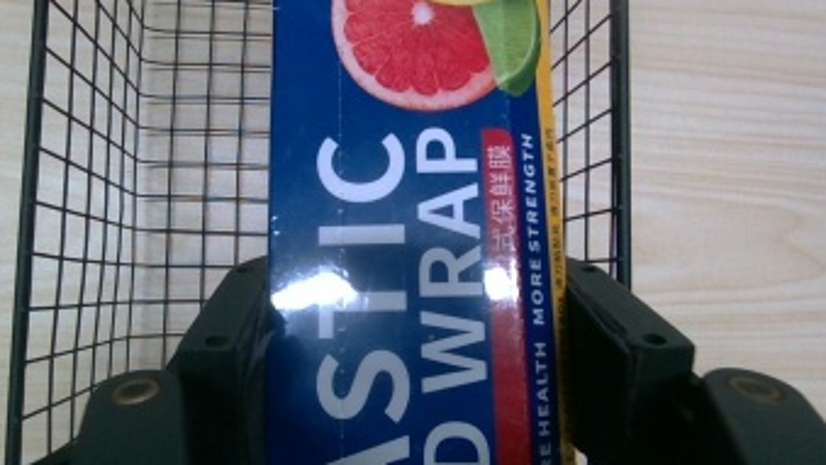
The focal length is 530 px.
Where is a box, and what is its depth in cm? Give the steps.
Pixel: (420, 456)
Endpoints: (271, 260), (561, 260)
Size in the image = 561 - 271 = 290 px
True size ≈ 4.1 cm
Depth = focal length · true size / size in the image = 530 · 4.1 / 290 = 7.5 cm
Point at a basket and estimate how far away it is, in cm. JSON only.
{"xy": [142, 205], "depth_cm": 20.2}
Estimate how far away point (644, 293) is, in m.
0.217
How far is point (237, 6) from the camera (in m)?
0.208
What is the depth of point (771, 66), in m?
0.226
